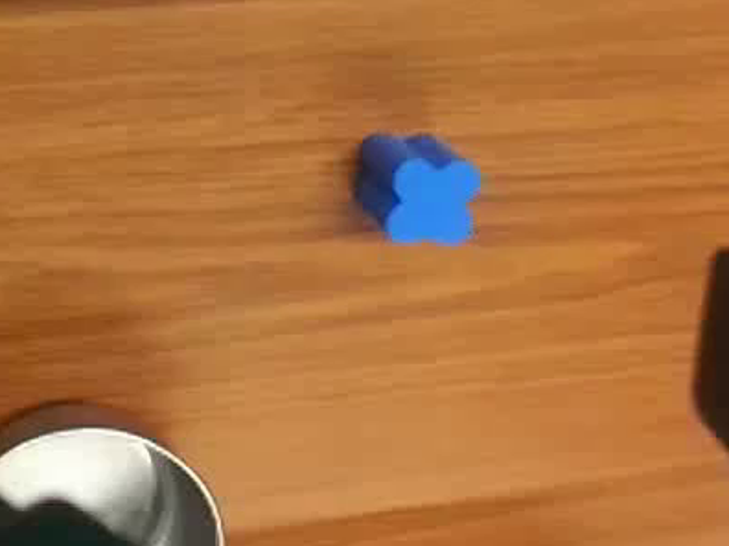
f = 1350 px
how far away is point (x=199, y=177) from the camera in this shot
approximately 559 millimeters
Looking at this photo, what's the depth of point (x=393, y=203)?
approximately 538 millimeters
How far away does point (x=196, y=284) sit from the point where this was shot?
approximately 581 millimeters
